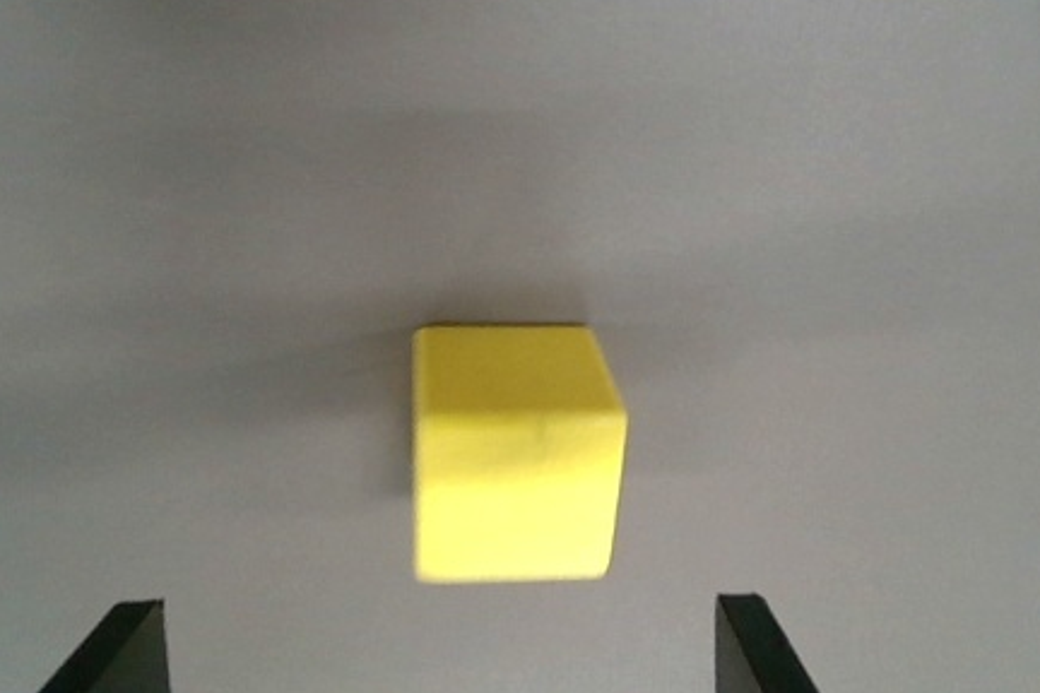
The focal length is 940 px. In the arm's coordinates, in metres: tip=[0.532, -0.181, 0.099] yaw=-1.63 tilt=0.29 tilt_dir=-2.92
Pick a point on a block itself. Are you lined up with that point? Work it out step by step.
Block itself: pixel (518, 451)
Going straight down, the gripper lands at: (434, 447)
Error right in the image ≈ 0.019 m
Error up in the image ≈ -0.002 m
Image right, in the arm's axes = (cos(yaw), sin(yaw)) = (cos(-1.63), sin(-1.63)) = (-0.059, -0.998)
Image up, in the arm's axes = (-sin(yaw), cos(yaw)) = (0.998, -0.059)
Move = error right × image right + error up × image up = 0.019 × (-0.059, -0.998) + (-0.002) × (0.998, -0.059) = (-0.003, -0.019) m
Target = tip + move = (0.532, -0.181) + (-0.003, -0.019) = (0.529, -0.200) m
Length of the move = √((-0.003)² + (-0.019)²) = 0.019 m
Lined up (within 0.02 m)? 0.019 < 0.02, so yes
